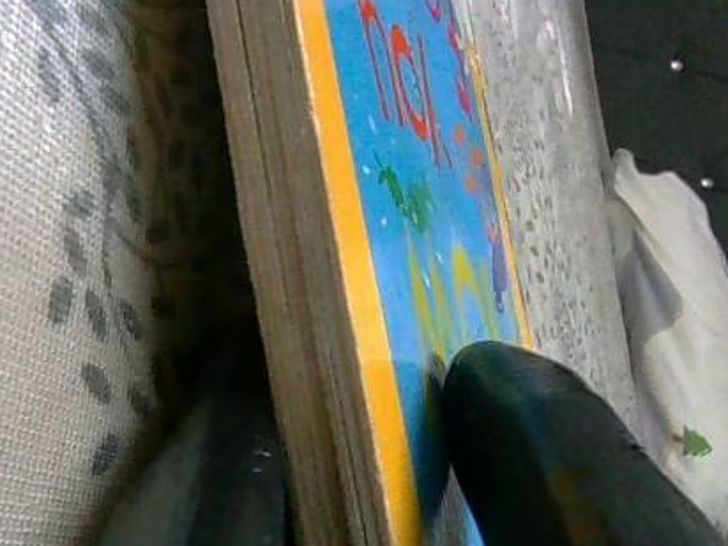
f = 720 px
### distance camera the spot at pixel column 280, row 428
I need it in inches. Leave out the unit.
3.0

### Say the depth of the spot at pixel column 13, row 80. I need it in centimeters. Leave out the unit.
7.0

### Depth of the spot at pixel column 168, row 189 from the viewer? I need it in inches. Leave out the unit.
3.7

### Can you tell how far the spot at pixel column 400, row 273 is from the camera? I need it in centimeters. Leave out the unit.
9.8

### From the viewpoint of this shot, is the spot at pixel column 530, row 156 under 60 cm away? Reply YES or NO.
YES.

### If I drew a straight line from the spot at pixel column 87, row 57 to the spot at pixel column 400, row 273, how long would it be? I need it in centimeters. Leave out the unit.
4.7

